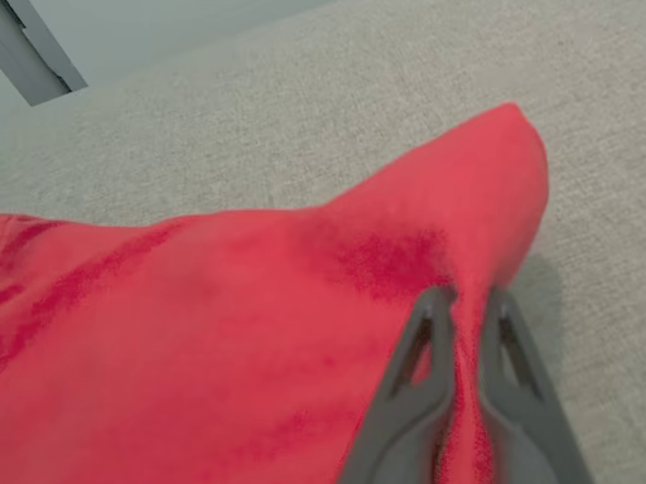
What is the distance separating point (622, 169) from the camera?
0.191 metres

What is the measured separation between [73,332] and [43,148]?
20.4cm

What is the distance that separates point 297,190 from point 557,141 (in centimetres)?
9.8

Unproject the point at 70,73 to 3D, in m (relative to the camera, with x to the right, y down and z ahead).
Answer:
(-0.254, -0.173, 0.714)

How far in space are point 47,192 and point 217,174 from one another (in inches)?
3.52

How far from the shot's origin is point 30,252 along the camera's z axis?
21.6 centimetres

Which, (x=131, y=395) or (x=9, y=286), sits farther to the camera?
(x=9, y=286)

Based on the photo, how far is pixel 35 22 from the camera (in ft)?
2.232

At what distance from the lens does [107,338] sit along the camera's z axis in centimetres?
17.2

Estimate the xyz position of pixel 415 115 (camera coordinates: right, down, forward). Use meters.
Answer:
(0.038, -0.052, 0.254)

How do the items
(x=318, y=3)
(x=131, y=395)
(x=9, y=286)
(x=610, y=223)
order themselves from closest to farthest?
1. (x=131, y=395)
2. (x=610, y=223)
3. (x=9, y=286)
4. (x=318, y=3)

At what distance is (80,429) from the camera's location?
15.0cm

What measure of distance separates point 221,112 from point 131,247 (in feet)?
0.434

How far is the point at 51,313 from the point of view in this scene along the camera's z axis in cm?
19.0

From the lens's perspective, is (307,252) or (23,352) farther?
(23,352)

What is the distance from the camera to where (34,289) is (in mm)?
198

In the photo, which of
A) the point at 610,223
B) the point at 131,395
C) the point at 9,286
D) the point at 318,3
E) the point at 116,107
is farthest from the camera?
the point at 318,3

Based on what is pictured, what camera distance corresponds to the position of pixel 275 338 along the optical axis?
0.146 m

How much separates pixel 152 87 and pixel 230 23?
0.336 meters

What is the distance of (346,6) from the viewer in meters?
0.387

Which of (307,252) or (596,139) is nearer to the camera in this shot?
(307,252)

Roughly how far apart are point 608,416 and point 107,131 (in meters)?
0.285

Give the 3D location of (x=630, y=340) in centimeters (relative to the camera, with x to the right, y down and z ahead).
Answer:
(7.9, 2.6, 14.7)
